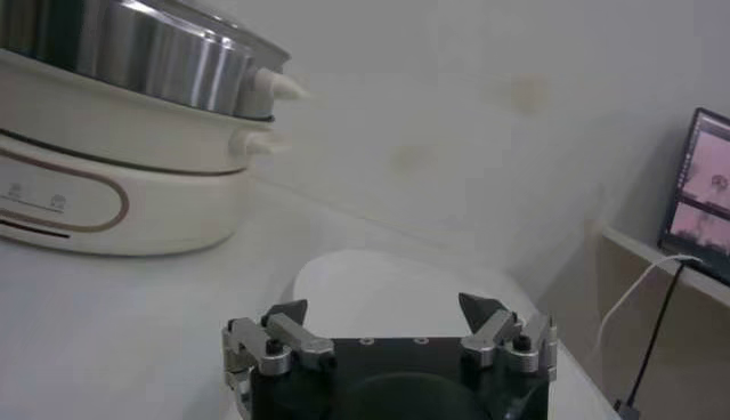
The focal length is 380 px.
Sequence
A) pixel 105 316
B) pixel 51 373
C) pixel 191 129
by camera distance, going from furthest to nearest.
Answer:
pixel 191 129
pixel 105 316
pixel 51 373

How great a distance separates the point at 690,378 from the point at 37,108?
77.0cm

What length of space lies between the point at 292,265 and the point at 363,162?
31.5 centimetres

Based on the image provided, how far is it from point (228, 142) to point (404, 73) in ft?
1.357

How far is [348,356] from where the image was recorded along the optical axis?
0.500ft

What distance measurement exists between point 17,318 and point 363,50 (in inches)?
23.87

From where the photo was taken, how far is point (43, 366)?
219 millimetres

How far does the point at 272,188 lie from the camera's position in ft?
2.277

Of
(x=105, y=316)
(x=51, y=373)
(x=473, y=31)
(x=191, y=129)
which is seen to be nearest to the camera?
(x=51, y=373)

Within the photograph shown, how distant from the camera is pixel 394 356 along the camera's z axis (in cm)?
15.2

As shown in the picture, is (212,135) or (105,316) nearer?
(105,316)

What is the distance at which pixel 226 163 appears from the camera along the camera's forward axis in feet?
1.201

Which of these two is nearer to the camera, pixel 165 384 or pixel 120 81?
pixel 165 384

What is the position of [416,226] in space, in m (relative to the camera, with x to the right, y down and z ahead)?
(0.096, 0.019, 0.735)

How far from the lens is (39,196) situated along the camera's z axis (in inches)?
11.41

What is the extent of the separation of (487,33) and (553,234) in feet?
1.301

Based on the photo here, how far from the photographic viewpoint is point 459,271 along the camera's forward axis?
65.7 centimetres

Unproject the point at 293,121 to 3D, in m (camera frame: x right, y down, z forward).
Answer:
(-0.136, -0.175, 0.690)

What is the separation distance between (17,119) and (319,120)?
0.461m

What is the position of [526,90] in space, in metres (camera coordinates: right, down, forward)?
(0.284, -0.226, 0.669)

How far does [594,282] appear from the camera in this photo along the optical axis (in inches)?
29.83

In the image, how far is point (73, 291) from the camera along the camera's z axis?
28.2cm

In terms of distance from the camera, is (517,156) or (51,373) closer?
(51,373)
